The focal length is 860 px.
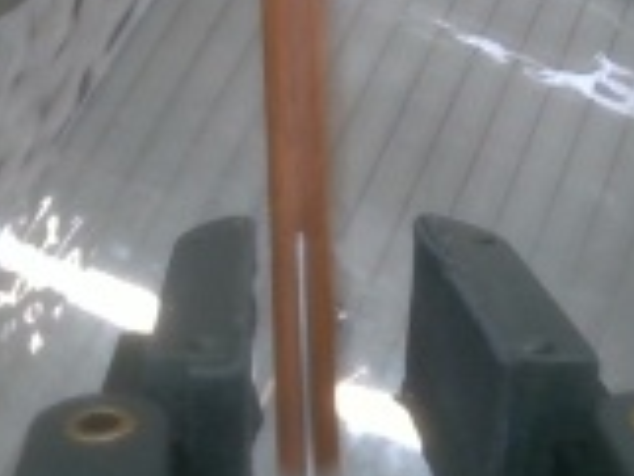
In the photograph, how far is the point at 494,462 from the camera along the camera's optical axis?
3.01 inches

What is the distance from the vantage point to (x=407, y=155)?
0.208 meters

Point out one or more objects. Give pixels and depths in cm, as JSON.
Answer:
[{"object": "brown-handled utensil", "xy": [301, 151], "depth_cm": 20.1}]

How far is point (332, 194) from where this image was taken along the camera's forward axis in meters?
0.201

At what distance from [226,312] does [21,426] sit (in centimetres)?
11.1

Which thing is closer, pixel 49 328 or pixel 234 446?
pixel 234 446

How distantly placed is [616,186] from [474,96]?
0.132 feet

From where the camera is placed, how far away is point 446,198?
0.205 meters

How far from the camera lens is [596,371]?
0.075 metres

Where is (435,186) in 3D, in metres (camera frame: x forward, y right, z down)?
(0.206, 0.028, -0.012)

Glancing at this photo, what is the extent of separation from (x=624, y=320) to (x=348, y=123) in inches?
3.07

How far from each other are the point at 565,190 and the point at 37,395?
0.130 metres

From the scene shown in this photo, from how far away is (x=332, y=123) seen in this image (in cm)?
20.8

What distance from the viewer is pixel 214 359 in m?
0.075

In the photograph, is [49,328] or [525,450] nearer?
[525,450]

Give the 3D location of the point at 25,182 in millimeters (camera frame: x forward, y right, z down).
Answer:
(194, -68, -13)

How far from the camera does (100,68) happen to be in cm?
20.6

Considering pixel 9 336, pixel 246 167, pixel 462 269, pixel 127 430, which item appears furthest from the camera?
pixel 246 167
